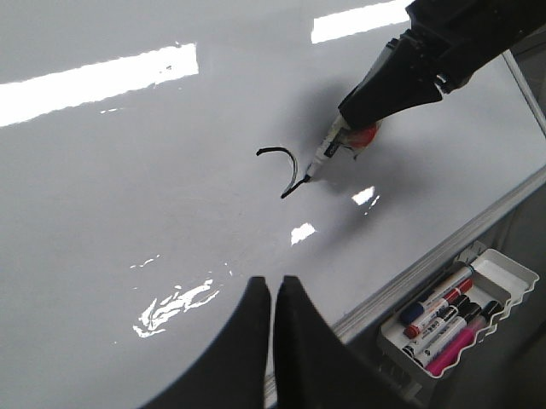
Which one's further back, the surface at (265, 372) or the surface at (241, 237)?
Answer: the surface at (241, 237)
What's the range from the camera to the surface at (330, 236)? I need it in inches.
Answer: approx. 14.5 in
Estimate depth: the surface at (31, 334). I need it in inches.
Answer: approx. 9.7 in
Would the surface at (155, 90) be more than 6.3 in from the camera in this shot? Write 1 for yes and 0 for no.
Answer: 1
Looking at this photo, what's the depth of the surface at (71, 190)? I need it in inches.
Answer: approx. 10.8 in
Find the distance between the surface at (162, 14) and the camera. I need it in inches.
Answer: approx. 13.3 in
